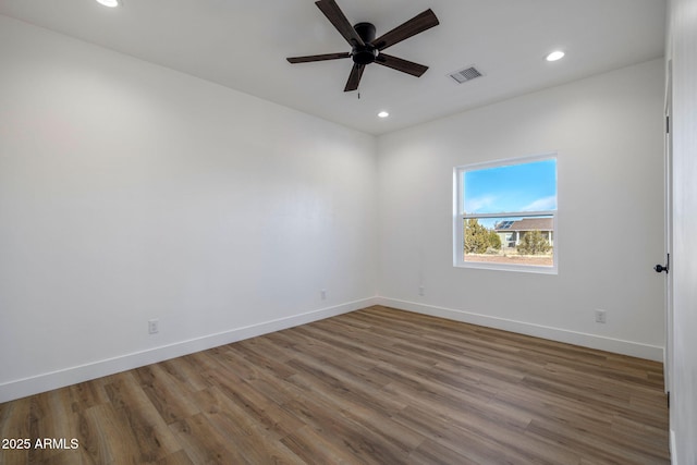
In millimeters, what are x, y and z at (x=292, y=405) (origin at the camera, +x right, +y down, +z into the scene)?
(-395, 1219, 2258)

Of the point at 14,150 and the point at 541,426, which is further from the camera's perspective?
the point at 14,150

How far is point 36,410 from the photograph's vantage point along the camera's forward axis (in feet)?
7.34

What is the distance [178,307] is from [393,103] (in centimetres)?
335

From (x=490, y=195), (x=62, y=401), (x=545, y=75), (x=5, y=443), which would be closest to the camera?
(x=5, y=443)

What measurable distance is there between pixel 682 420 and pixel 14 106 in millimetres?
4092

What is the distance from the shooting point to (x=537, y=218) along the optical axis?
12.3ft

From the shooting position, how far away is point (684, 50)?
90 centimetres

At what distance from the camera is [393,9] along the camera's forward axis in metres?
2.29

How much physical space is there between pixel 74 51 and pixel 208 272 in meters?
2.20

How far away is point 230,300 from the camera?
3574 mm

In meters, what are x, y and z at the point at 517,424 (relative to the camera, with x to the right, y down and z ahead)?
(1.06, 1.20, 2.01)

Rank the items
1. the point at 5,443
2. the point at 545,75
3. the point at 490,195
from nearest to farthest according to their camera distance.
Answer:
the point at 5,443 < the point at 545,75 < the point at 490,195

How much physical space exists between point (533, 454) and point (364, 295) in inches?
137

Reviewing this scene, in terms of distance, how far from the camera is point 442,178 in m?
4.48

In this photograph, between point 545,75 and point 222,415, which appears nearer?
point 222,415

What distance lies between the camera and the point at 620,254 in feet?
10.3

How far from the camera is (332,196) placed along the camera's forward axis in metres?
4.67

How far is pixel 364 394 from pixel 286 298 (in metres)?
1.96

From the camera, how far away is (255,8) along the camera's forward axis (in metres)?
2.31

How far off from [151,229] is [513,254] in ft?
13.2

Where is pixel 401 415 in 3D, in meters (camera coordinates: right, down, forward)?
(0.35, 1.21, 2.12)
